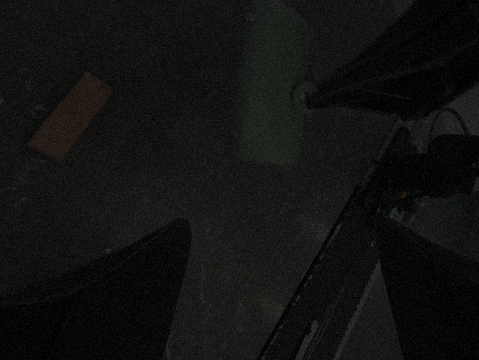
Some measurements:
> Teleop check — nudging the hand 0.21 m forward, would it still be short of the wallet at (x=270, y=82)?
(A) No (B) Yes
(A)
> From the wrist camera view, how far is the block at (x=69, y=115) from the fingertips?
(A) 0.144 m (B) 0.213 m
(B)
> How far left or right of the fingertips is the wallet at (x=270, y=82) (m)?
0.007 m left.
